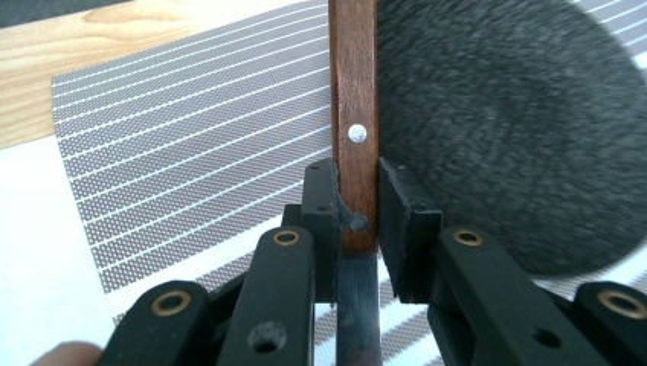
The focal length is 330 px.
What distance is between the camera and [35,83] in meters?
0.208

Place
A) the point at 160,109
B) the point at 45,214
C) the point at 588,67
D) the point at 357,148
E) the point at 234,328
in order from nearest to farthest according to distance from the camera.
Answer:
the point at 234,328
the point at 357,148
the point at 45,214
the point at 160,109
the point at 588,67

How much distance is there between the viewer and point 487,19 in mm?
226

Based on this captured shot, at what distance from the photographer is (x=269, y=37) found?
0.227 m

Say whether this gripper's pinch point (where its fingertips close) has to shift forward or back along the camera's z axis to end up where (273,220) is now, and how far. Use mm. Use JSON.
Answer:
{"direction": "forward", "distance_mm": 68}

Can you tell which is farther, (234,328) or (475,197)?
(475,197)

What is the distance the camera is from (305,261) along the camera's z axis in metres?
0.064

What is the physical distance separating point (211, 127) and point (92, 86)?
8.1cm

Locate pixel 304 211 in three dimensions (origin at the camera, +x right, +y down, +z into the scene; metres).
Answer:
(-0.004, 0.006, 0.075)

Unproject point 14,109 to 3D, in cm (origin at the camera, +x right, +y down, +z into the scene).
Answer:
(-18.8, -4.5, 20.0)

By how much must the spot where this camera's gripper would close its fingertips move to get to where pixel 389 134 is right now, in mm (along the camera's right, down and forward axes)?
(28, -29, 77)

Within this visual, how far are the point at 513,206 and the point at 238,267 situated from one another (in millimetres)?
156

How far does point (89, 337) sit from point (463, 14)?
284 millimetres

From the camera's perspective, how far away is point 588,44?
228mm

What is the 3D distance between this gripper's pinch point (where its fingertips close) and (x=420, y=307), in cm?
9.9

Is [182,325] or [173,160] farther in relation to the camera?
[173,160]

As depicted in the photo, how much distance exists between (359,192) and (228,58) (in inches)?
6.44

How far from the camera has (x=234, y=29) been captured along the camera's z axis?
0.233m

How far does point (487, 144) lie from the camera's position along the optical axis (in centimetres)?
20.3

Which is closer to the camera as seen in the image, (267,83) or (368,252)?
(368,252)

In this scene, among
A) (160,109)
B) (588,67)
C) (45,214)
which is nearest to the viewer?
(45,214)

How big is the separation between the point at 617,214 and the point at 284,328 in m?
0.226

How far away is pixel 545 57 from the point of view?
227 millimetres

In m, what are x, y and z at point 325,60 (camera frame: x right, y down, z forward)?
(0.001, -0.081, 0.218)

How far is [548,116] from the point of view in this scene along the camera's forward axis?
0.215 m

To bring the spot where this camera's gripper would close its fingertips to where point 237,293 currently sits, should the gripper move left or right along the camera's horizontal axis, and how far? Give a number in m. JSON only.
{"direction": "left", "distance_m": 0.028}

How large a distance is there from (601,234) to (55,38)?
360 mm
